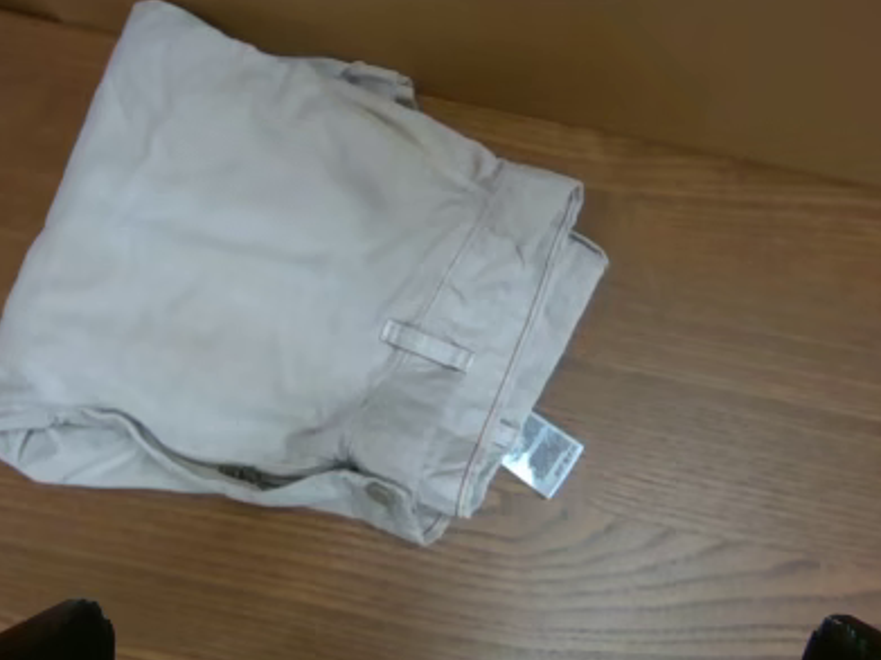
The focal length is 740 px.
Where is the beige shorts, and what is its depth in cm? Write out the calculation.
Pixel: (307, 282)
Opposite edges: (52, 207), (527, 409)
Apparent span = √((527 − 52)² + (409 − 207)²) = 516 px
Physical span ≈ 28.1 cm
Depth = focal length × physical span ÷ apparent span = 740 × 28.1 ÷ 516 = 40.3 cm
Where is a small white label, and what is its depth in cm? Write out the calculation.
Pixel: (541, 458)
Opposite edges: (524, 480), (558, 430)
Apparent span = √((558 − 524)² + (480 − 430)²) = 60 px
Physical span ≈ 3.6 cm
Depth = focal length × physical span ÷ apparent span = 740 × 3.6 ÷ 60 = 44.4 cm
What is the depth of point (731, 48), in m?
0.39
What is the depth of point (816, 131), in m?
0.45
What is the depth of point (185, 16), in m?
0.43
